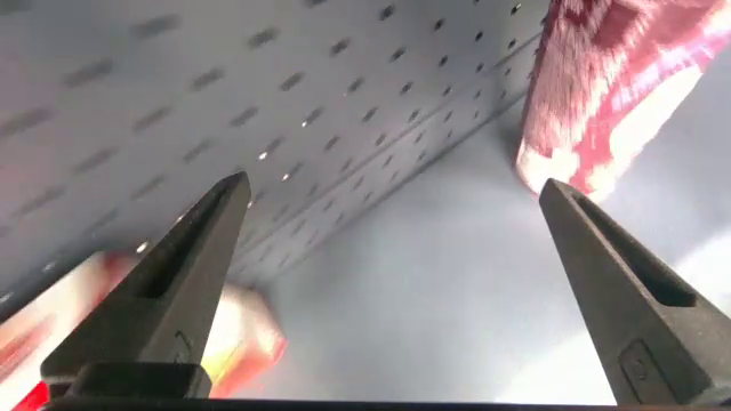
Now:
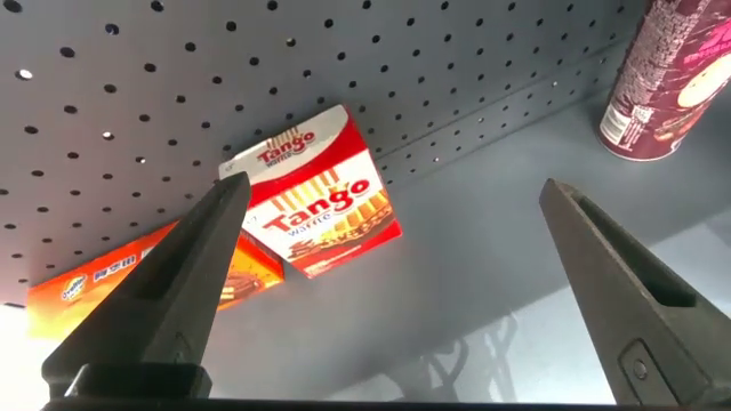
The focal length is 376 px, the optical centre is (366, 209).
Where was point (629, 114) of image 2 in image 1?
[548, 160]
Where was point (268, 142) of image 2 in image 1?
out of view
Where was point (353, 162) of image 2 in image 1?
hidden
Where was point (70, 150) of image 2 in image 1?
out of view
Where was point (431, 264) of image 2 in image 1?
[322, 391]
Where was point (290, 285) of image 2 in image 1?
out of view
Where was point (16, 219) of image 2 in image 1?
out of view
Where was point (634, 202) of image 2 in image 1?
hidden
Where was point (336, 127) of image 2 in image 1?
[76, 307]
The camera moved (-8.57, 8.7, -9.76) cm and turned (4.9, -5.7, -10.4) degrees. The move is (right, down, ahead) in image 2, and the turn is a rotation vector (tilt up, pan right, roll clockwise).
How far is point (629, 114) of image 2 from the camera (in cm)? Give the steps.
Same point in image 1: (548, 160)
Lens distortion: small
Corrected for the turn = (548, 160) rotated by (-4.9, 5.7, 10.4) degrees = (599, 229)
Parallax in y = 229 - 114 = 115 px
Pixels from centre = 229 - 209 = 20 px
Depth = (focal length * move down - pixels from centre * move ahead) / parallax = (376 * 8.7 - 20 * (-9.76)) / 115 = (3271.2 - (-195.2)) / 115 = 3466.4 / 115 = 30.1 cm
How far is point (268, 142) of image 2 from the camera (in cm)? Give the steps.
Same point in image 1: out of view, so can't triangulate
Depth ≈ 26.2 cm
